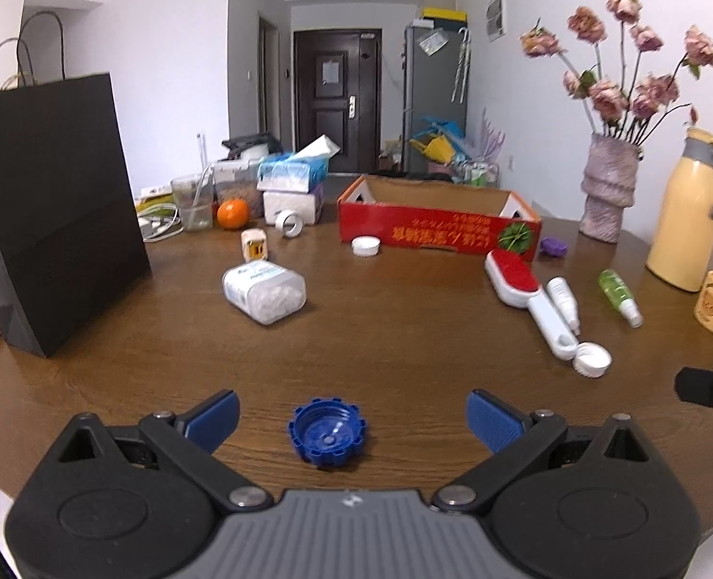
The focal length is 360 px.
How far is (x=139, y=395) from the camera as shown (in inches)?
10.82

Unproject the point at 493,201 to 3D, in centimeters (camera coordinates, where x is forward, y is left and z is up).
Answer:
(71.7, -29.6, 19.2)

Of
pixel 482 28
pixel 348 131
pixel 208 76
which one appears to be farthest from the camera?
pixel 348 131

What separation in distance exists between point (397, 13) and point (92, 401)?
5.146 metres

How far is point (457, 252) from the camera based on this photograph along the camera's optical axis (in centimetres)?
56.0

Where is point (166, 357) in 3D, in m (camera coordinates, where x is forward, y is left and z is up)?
(0.325, 0.195, -0.068)

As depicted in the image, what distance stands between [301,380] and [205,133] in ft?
9.528

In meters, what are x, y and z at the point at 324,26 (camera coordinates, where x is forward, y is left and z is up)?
(3.814, 0.414, 3.533)

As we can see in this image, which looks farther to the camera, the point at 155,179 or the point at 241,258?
the point at 155,179

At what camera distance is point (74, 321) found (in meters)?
0.356

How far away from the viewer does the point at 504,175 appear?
2024mm

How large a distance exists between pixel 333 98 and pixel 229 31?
2.323 m

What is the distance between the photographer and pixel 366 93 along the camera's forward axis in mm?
4291

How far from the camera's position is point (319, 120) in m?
4.484

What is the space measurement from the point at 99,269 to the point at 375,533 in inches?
19.95

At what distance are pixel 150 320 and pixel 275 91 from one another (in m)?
4.195

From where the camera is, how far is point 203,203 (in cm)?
64.1

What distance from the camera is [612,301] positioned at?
415 millimetres

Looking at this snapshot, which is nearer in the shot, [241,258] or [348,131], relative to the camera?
[241,258]

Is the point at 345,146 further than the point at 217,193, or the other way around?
the point at 345,146

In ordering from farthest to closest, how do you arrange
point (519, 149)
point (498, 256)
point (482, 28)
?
1. point (482, 28)
2. point (519, 149)
3. point (498, 256)

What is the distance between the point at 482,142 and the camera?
2.400 meters

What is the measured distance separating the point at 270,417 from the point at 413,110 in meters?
3.182
